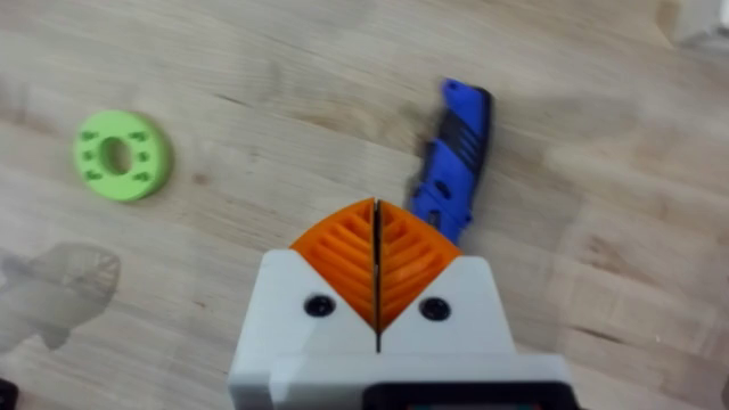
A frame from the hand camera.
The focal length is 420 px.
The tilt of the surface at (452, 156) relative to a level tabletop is 8 degrees.
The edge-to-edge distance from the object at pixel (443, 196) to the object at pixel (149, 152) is 23.5 centimetres.
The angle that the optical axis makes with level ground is 79 degrees.
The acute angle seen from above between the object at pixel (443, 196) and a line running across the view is 75 degrees.
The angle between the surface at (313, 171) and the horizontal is 0 degrees.
